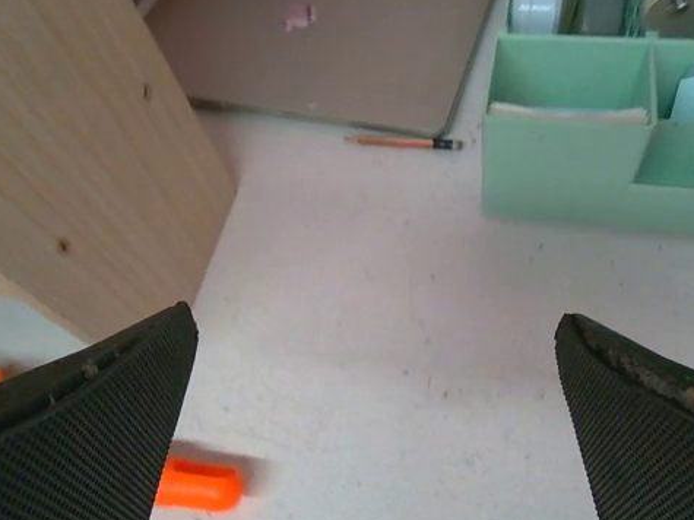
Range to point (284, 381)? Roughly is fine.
About 34 cm.

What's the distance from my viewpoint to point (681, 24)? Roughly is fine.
About 29 cm.

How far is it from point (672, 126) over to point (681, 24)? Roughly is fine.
About 5 cm.

